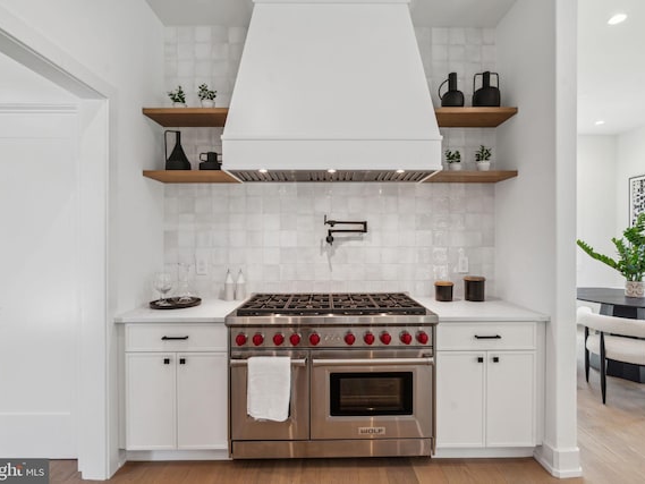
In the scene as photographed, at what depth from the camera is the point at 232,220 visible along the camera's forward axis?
2976 millimetres

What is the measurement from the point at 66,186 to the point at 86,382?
122 cm

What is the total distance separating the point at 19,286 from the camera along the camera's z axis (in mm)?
2385

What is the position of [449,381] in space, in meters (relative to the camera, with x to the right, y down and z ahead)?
(0.80, 0.87, 2.27)

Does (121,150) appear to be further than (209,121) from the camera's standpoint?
No

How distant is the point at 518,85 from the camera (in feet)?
8.55

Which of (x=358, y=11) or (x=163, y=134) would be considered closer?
(x=358, y=11)

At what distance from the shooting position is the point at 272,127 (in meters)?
2.33

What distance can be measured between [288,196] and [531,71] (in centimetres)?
193

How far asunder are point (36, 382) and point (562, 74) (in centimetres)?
378

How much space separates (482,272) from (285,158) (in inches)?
72.4

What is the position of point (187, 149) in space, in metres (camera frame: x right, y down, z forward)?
(-1.08, -0.75, 2.98)

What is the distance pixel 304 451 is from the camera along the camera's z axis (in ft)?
7.43

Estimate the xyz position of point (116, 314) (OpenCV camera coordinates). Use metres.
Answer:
(-1.27, 0.45, 2.29)

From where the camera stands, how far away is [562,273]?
2170 millimetres

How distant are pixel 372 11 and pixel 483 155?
1306 mm

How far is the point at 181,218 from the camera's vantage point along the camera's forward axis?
297 cm

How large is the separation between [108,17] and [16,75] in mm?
678

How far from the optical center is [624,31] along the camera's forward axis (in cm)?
298

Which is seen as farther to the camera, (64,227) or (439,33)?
(439,33)

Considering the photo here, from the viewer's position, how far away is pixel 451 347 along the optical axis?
2273 mm
